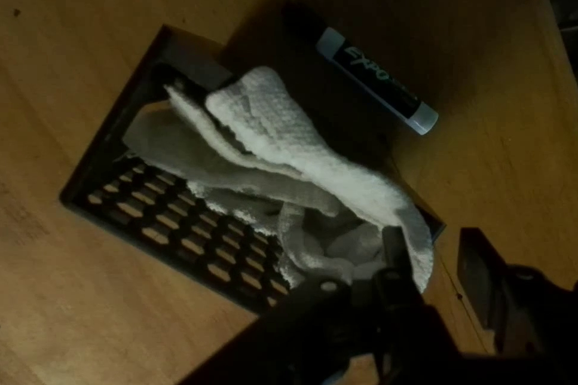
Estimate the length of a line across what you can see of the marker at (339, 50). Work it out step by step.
Actual size ≈ 12.1 cm
Edge pixels: (284, 6), (432, 126)
Size in pixels = sqrt((432 - 284)^2 + (126 - 6)^2) = 191 px
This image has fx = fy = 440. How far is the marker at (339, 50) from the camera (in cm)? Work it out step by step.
Distance = focal length * actual size / size in pixels = 440 * 12.1 / 191 = 27.9 cm
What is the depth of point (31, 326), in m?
0.316
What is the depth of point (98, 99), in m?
0.281
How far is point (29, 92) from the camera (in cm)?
27.5
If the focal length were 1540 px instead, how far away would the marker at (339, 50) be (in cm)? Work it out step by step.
Distance = focal length * actual size / size in pixels = 1540 * 12.1 / 191 = 97.6 cm
